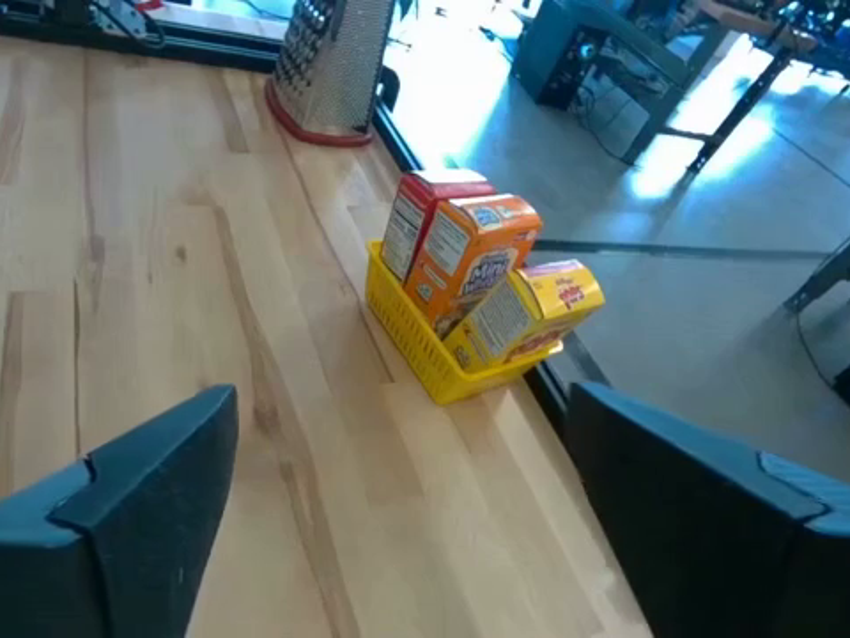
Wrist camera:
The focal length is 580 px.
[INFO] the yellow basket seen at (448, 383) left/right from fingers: right: 56 millimeters
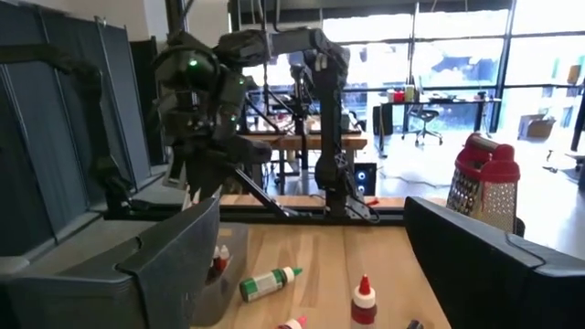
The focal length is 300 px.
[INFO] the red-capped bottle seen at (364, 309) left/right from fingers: right: 83 millimeters
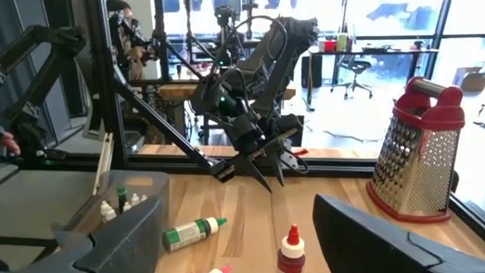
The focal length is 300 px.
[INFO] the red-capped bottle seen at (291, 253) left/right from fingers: right: 80 millimeters
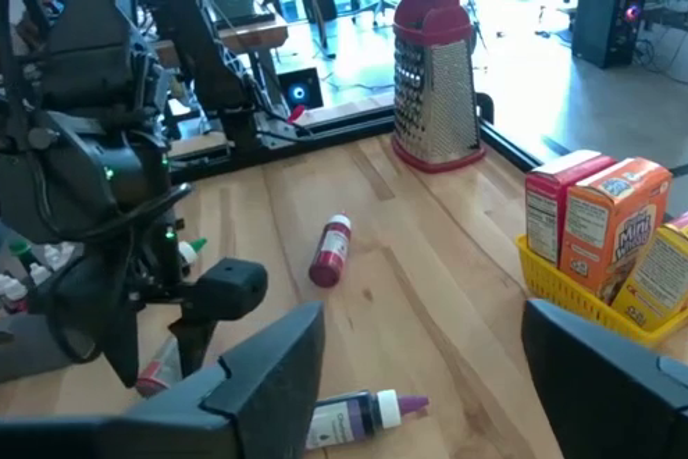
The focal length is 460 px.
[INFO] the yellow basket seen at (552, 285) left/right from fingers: right: 138 millimeters
